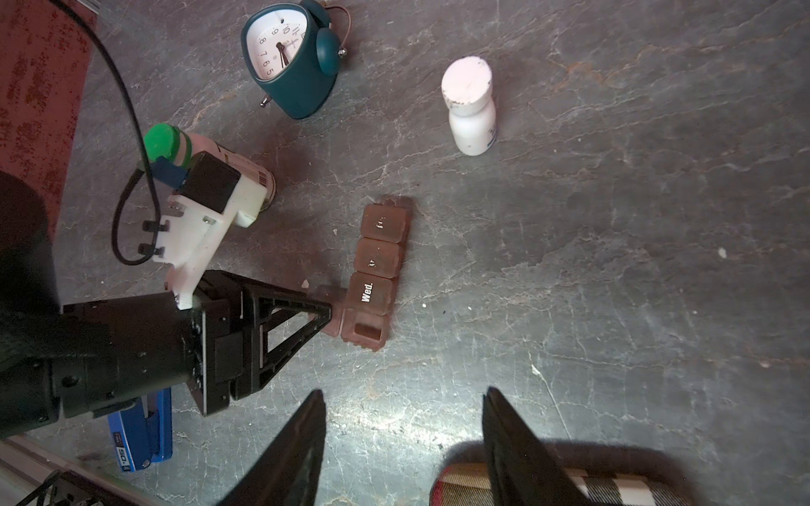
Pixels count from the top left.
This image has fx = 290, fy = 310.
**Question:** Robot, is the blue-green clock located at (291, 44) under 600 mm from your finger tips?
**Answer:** Yes.

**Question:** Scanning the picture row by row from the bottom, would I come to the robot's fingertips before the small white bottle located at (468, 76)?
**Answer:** Yes.

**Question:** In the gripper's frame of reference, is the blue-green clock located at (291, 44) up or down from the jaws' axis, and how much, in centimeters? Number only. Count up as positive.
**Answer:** 12.6

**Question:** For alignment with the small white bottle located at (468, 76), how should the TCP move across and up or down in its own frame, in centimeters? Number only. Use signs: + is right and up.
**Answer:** [4.6, 9.6]

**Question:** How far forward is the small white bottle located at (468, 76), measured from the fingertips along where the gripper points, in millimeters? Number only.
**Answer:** 145

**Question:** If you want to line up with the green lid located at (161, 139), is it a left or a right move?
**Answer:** left

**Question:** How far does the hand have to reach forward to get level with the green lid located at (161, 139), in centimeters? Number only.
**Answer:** 17.6

